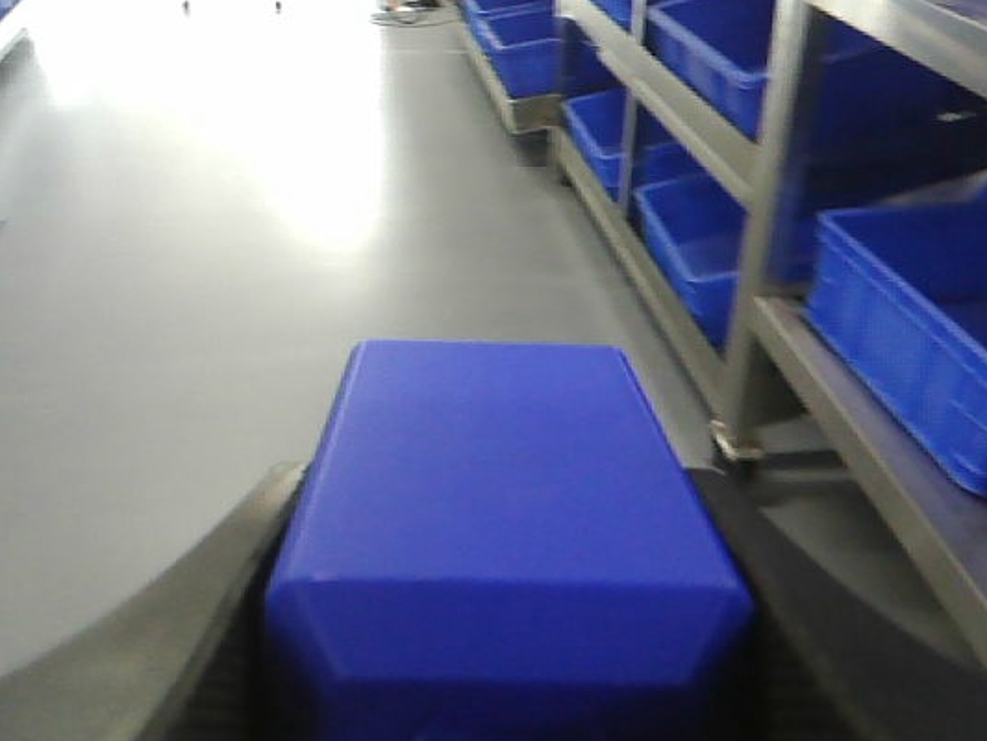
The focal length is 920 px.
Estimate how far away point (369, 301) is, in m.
2.11
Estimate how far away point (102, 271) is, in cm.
221.0
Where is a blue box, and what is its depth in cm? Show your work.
Position in the image: (508, 593)
Endpoints: (278, 560), (730, 560)
Span in the image = 730 − 278 = 452 px
Real span ≈ 4.5 cm
Distance = focal length × real span ÷ span in the image = 920 × 4.5 ÷ 452 = 9.2 cm
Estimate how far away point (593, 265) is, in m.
2.28
